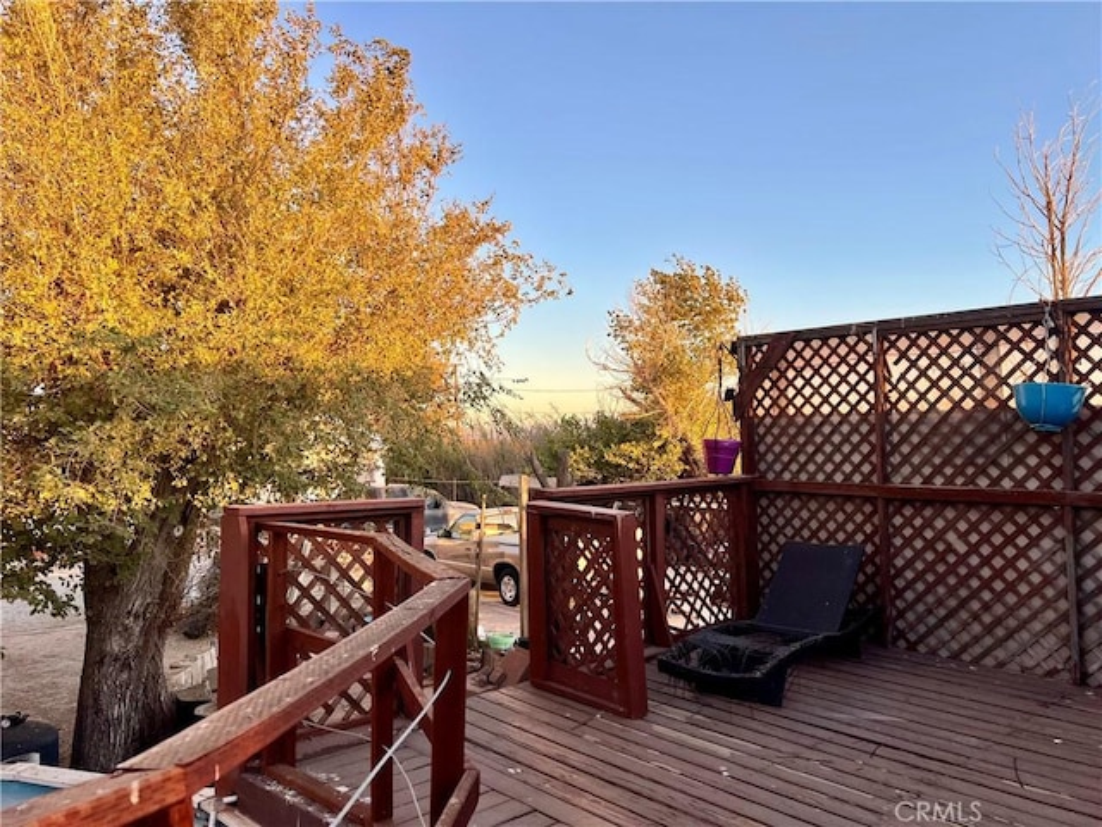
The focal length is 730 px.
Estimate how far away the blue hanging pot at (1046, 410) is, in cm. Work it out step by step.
Edges: (1013, 393), (1087, 393)
Physical span ≈ 37.7 cm
Apparent span = 1087 − 1013 = 74 px
Distance from the camera = focal length × physical span ÷ apparent span = 730 × 37.7 ÷ 74 = 371.9 cm
